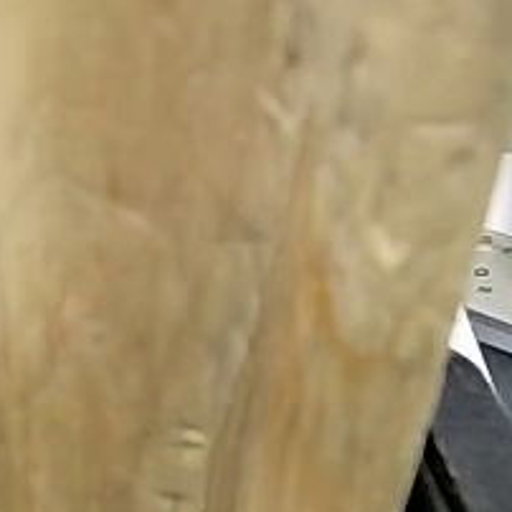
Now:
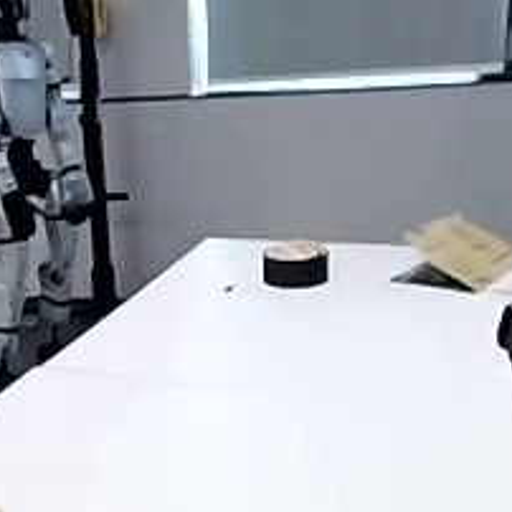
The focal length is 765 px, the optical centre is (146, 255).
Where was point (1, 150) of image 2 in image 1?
out of view
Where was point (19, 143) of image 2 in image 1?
out of view
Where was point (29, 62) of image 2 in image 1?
out of view
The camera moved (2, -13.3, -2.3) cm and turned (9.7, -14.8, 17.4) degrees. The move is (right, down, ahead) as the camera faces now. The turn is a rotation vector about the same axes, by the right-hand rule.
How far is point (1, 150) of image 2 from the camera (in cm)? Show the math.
In image 1: out of view, so can't triangulate
Estimated depth ≈ 202.1 cm
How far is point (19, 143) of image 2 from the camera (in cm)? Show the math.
In image 1: out of view, so can't triangulate
Estimated depth ≈ 205.1 cm
